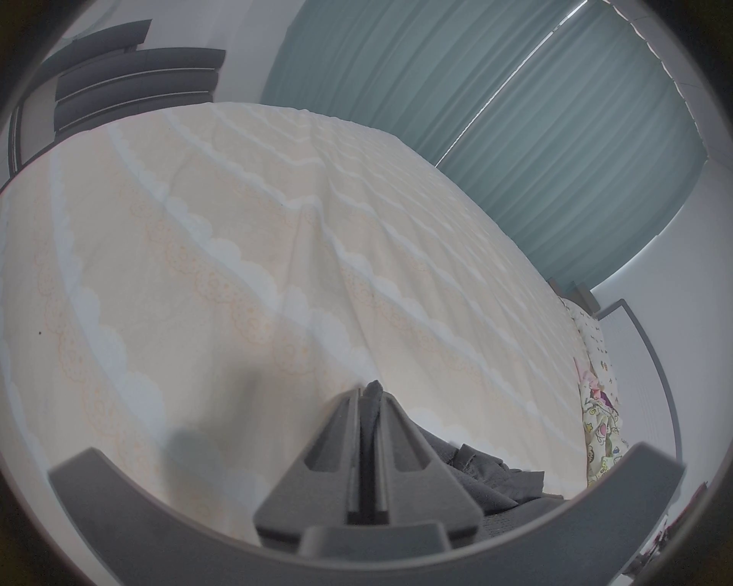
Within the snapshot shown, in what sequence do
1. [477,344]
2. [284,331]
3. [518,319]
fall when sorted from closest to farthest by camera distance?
[284,331]
[477,344]
[518,319]

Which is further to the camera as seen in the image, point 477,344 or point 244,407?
point 477,344

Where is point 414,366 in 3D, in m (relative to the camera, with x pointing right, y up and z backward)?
(0.031, -0.047, -0.119)

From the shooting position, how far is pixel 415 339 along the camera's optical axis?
13.2 cm

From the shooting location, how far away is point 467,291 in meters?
0.22

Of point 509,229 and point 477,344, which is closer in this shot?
point 477,344

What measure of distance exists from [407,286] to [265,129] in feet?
0.95

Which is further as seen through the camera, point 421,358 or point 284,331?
point 421,358

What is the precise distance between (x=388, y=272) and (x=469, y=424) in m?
0.13

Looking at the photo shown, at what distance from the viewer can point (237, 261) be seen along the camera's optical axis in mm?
95

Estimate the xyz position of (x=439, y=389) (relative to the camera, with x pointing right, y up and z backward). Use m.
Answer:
(0.049, -0.064, -0.120)

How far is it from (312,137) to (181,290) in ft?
1.03

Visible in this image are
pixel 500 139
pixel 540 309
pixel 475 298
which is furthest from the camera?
pixel 500 139

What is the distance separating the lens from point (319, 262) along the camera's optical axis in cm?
12.3

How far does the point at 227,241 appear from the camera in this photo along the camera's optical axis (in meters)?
0.10

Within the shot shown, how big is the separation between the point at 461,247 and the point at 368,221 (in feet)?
0.62

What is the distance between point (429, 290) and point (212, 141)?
0.27m

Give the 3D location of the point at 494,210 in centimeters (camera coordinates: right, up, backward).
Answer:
(92.9, 59.1, -120.2)

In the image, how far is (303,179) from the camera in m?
0.17

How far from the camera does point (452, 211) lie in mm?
421

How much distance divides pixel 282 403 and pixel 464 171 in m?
1.55

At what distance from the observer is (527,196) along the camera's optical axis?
3.421 ft

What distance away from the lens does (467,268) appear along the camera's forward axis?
262 mm
